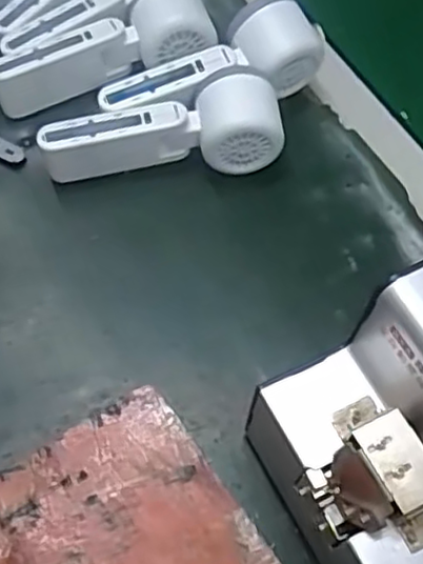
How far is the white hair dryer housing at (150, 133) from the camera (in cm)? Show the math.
Opposite edges: (49, 177), (280, 111)
Real span ≈ 16.8 cm
Apparent span = √((280 − 49)² + (177 − 111)²) = 240 px
Focal length ≈ 690 px
Depth = focal length × real span / apparent span = 690 × 16.8 / 240 = 48.3 cm
